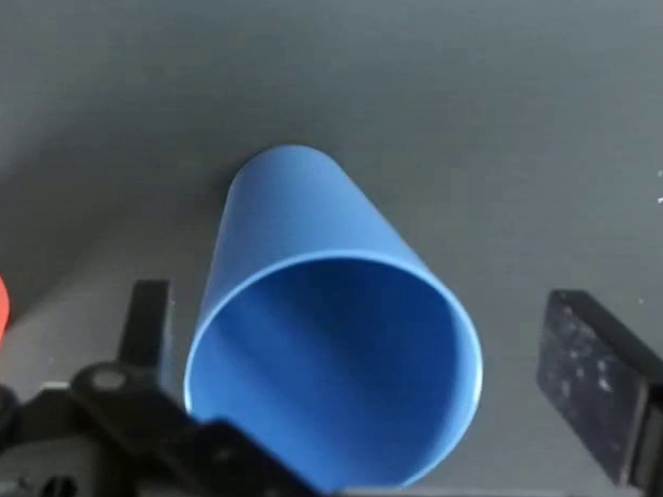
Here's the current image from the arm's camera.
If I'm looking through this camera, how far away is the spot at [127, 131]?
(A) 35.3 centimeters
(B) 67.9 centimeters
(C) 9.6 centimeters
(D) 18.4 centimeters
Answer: (A) 35.3 centimeters
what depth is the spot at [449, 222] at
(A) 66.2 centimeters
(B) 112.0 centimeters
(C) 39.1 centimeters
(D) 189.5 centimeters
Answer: (C) 39.1 centimeters
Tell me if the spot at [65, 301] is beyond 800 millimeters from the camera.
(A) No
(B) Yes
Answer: (A) No
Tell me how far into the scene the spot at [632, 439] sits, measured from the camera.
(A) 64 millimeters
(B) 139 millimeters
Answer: (B) 139 millimeters
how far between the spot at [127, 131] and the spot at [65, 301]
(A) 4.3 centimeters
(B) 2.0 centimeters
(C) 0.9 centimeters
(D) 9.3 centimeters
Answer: (D) 9.3 centimeters
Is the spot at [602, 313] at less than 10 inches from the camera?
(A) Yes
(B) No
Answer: (A) Yes
